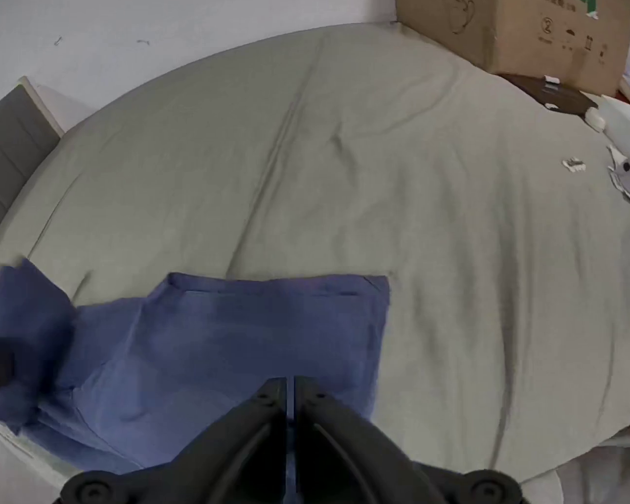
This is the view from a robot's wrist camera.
The distance from the camera to the spot at pixel (x=124, y=172) is 396 mm.
The distance between the lens and the spot at pixel (x=320, y=500) is 65 mm.
The spot at pixel (x=210, y=57) lies at roughly 802 mm from the camera.
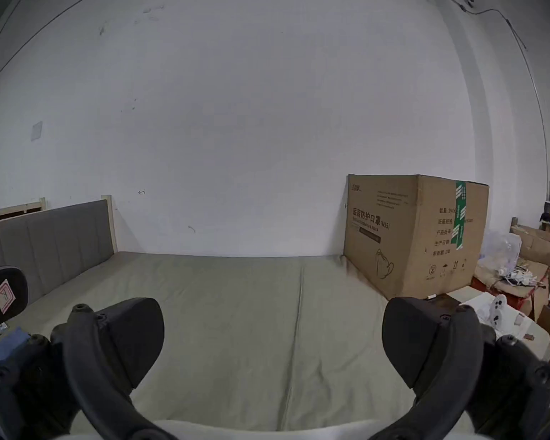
The distance from the camera to the spot at pixel (x=375, y=92) is 1047 mm.
The distance between the lens and the spot at pixel (x=121, y=241) is 1124 mm.
The spot at pixel (x=126, y=287) lies at roughly 711 mm from the camera.
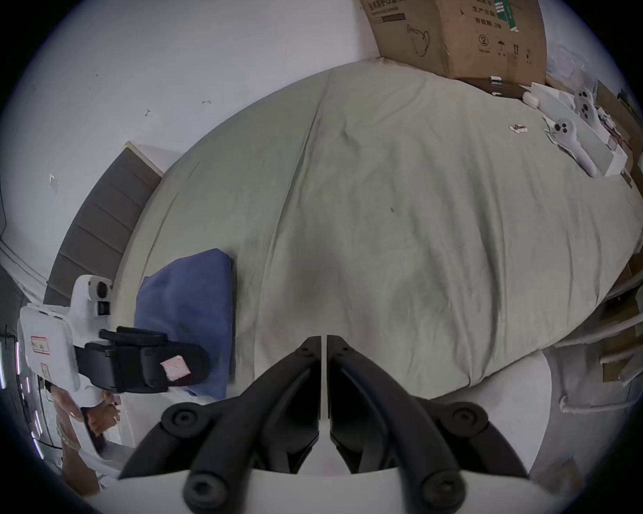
The distance from the camera to the spot at pixel (x=399, y=112) is 282 mm.
The distance between the lens and the spot at pixel (x=429, y=180) is 195 mm.
The spot at pixel (x=381, y=311) lies at roughly 157 mm from the camera.
